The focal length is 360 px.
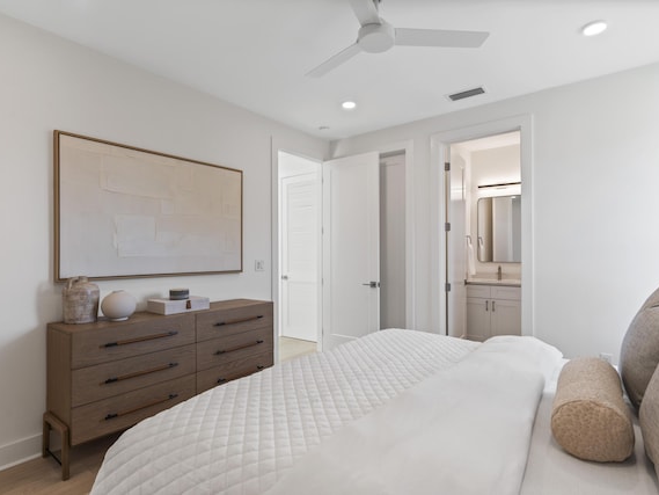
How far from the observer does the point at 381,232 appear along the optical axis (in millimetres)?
4087

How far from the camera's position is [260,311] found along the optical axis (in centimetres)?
294

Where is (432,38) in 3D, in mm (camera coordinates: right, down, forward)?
(510, -1028, 1785)

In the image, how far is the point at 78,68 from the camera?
2.33 m

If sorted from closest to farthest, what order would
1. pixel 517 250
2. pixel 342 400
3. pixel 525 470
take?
1. pixel 525 470
2. pixel 342 400
3. pixel 517 250

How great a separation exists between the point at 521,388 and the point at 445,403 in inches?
12.6

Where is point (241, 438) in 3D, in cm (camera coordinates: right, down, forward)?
(-23, 50, 97)

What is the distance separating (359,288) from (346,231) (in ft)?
2.10

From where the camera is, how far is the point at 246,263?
132 inches

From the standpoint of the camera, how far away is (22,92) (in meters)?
2.12

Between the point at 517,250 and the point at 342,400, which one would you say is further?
the point at 517,250

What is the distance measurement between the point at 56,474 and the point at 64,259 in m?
1.17

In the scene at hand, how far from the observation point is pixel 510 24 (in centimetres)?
204

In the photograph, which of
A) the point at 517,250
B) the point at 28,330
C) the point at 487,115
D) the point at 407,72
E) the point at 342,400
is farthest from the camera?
the point at 517,250

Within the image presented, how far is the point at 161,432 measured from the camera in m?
1.06

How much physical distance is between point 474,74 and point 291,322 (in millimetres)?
3760

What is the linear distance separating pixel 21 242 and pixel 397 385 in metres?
2.19

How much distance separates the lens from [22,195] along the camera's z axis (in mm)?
2110

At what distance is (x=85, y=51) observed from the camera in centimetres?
235

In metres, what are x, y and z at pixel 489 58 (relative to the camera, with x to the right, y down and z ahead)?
(1.07, -1.27, 2.42)

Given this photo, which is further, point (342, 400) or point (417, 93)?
point (417, 93)

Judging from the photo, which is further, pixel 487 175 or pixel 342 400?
pixel 487 175

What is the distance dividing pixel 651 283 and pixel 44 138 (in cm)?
402
